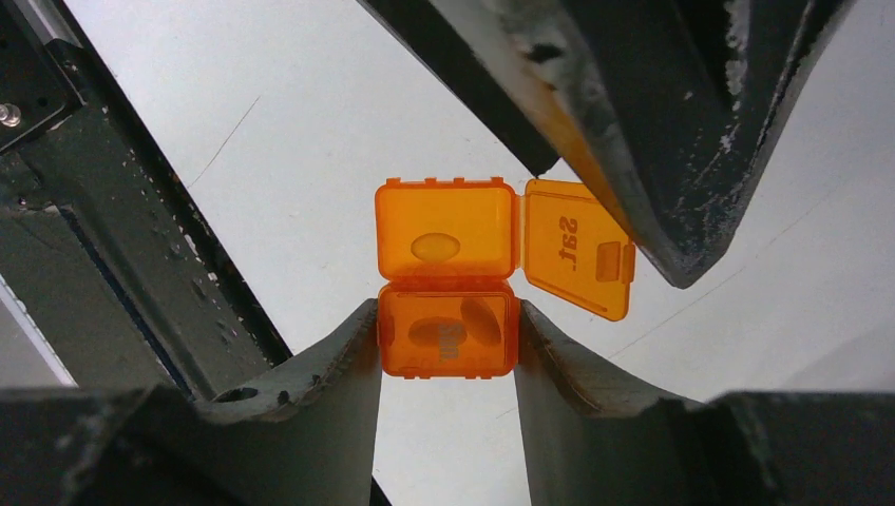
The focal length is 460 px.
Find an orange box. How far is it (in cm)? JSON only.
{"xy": [455, 242], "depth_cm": 12.9}
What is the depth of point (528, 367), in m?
0.113
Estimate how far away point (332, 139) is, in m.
0.286
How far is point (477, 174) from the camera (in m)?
0.287
